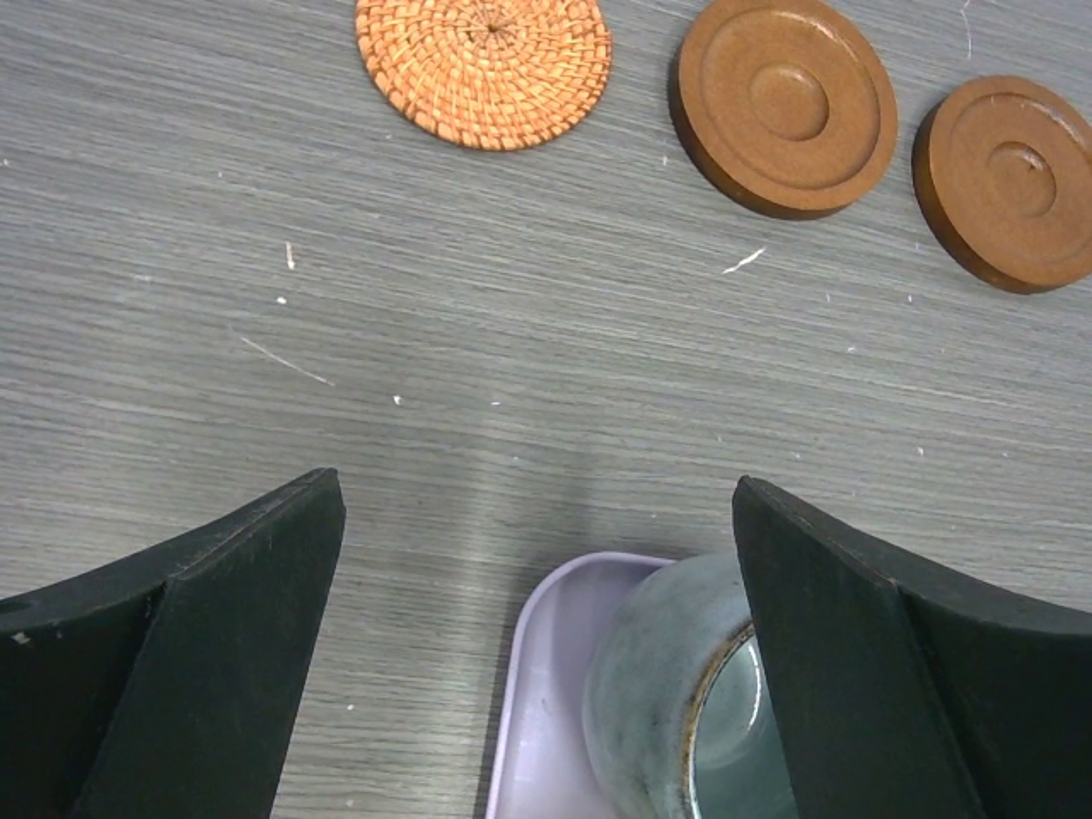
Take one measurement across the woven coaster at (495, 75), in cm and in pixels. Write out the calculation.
True size ≈ 9.8 cm
Opposite edges: (372, 75), (606, 75)
Apparent size = 606 - 372 = 234 px
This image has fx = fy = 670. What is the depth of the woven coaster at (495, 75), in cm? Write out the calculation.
Distance from the camera = focal length · true size / apparent size = 670 · 9.8 / 234 = 28.1 cm
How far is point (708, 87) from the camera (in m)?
0.289
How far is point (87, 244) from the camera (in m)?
0.234
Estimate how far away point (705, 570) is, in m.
0.198
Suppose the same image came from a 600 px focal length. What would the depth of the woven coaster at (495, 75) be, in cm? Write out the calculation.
Distance from the camera = focal length · true size / apparent size = 600 · 9.8 / 234 = 25.1 cm
